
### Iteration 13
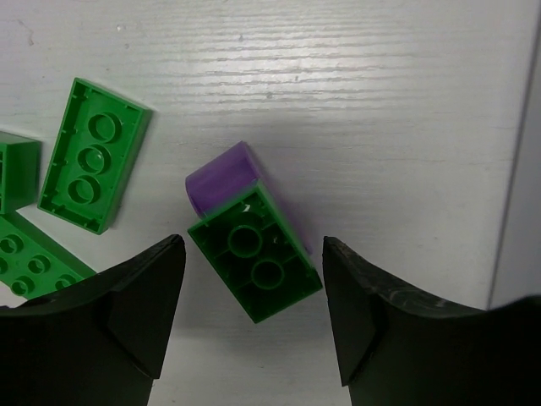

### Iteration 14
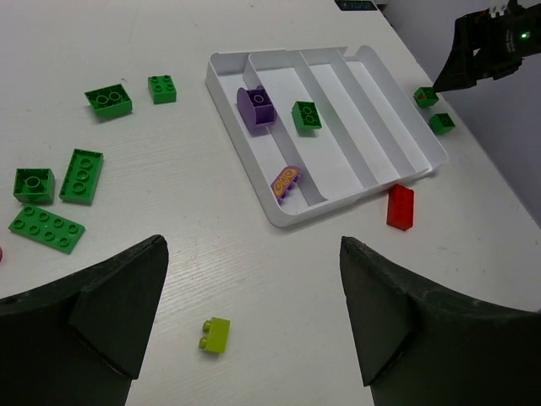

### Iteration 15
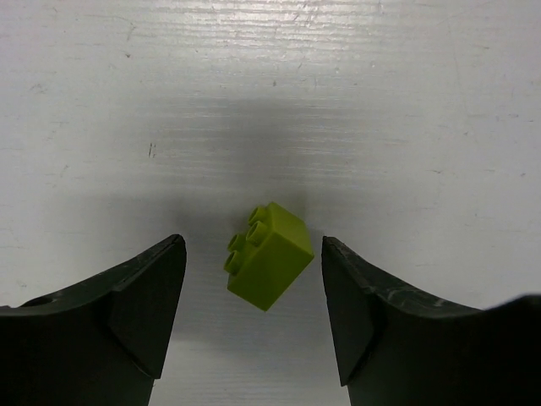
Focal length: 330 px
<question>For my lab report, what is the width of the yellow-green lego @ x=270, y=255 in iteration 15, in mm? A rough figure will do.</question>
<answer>The real-world width of the yellow-green lego @ x=270, y=255 in iteration 15 is close to 43 millimetres.</answer>
